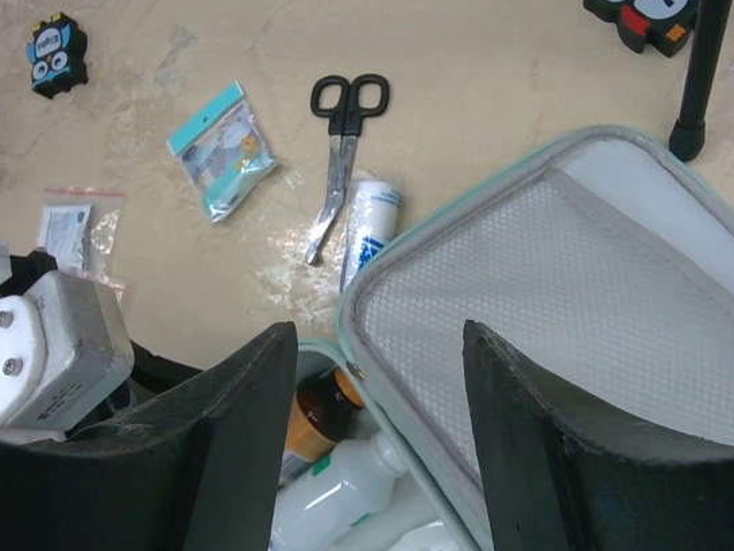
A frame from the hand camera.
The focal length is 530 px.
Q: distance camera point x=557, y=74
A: Approximately 346 millimeters
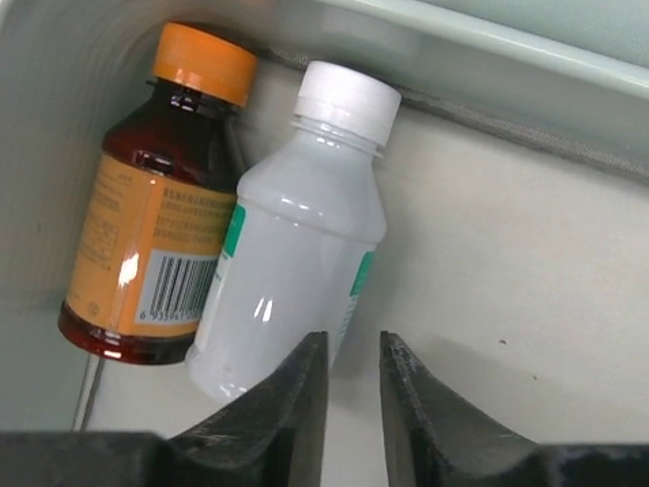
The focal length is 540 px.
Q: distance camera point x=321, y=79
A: Approximately 148 millimeters
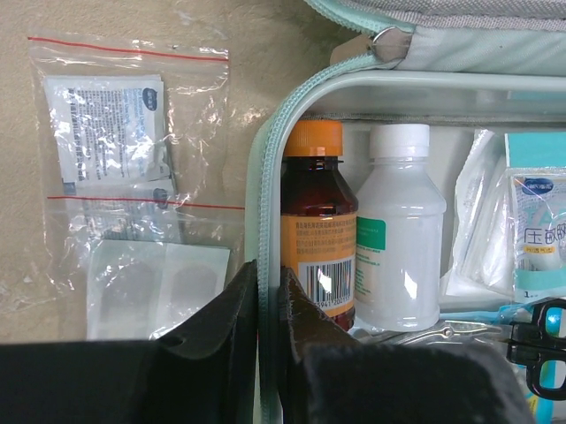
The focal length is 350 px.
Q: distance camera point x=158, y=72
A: Approximately 170 millimeters
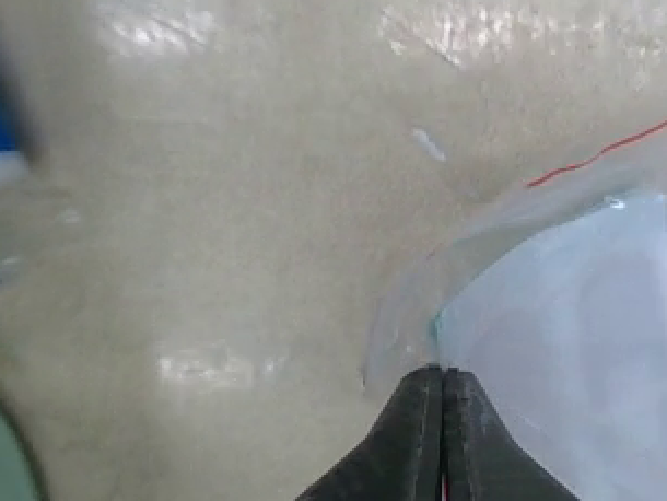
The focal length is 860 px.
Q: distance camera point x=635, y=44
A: Approximately 183 millimeters
